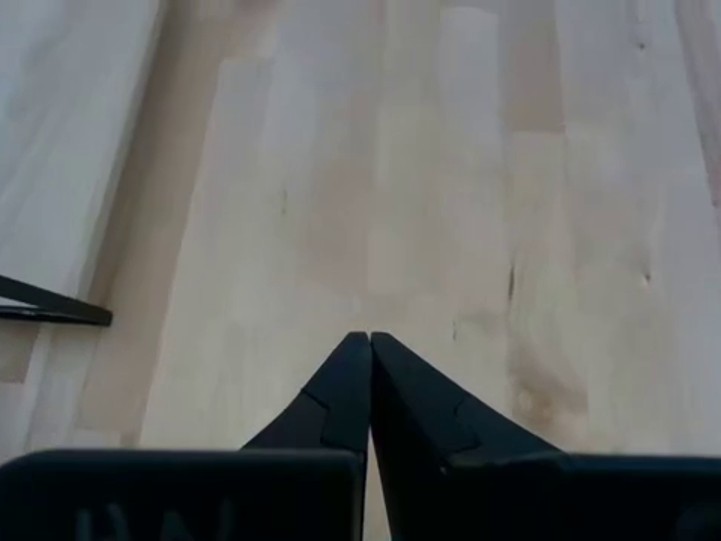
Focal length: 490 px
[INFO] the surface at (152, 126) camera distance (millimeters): 398
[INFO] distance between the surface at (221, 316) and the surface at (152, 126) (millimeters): 182
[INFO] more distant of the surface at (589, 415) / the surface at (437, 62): surface at (437, 62)
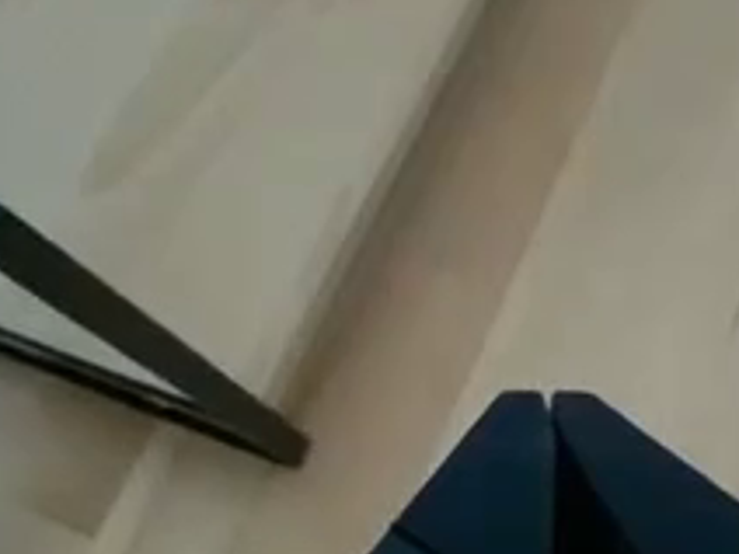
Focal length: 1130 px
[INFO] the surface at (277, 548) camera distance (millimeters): 361
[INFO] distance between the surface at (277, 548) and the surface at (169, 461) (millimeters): 51
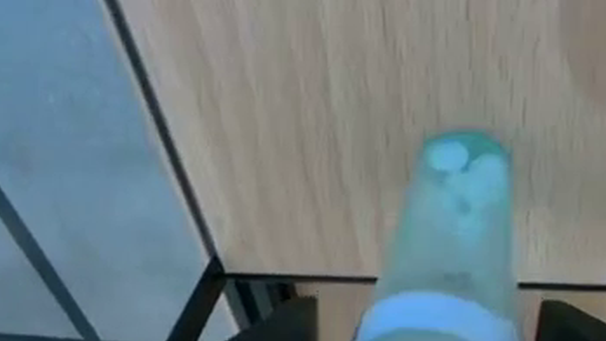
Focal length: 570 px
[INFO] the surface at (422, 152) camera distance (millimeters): 120
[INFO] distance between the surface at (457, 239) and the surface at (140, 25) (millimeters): 81
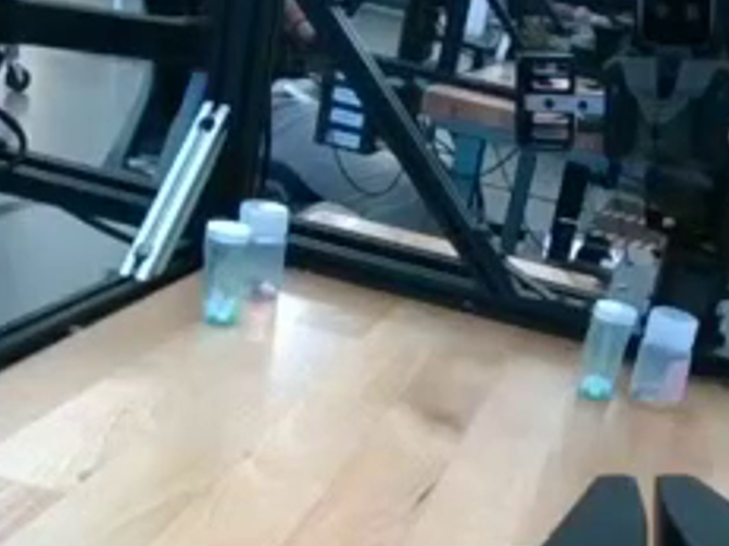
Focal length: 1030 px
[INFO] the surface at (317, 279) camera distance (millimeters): 788
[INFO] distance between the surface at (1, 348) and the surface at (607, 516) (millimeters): 542
